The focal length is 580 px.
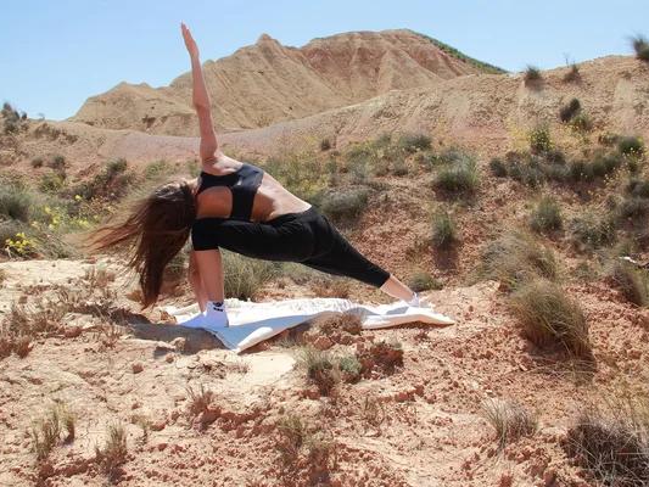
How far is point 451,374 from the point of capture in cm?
329

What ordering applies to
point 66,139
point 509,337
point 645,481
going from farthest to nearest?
point 66,139
point 509,337
point 645,481

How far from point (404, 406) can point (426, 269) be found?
17.3ft

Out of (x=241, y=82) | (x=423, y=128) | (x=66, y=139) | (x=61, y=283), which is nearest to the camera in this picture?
(x=61, y=283)

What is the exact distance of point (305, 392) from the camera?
2.99 meters

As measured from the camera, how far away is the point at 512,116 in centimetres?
1268

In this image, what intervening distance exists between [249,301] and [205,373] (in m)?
1.47

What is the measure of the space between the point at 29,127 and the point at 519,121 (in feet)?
53.5

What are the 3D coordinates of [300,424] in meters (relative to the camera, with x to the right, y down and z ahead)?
(-0.11, 0.83, 2.67)

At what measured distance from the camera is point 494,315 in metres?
4.06

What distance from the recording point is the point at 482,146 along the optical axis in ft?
36.6

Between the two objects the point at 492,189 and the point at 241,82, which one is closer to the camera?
the point at 492,189

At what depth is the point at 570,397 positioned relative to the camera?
3.15 metres

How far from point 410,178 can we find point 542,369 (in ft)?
22.5

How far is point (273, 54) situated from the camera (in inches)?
1349

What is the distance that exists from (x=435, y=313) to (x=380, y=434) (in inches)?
59.0

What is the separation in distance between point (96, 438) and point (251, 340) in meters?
1.13

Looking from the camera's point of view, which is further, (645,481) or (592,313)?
(592,313)

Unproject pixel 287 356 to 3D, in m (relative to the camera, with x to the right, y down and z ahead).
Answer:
(-0.22, 0.68, 3.51)

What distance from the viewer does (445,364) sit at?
3.39 meters

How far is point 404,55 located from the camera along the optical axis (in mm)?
34911

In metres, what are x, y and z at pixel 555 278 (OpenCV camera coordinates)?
(2.02, 0.30, 5.07)

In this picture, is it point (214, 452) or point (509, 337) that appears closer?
point (214, 452)
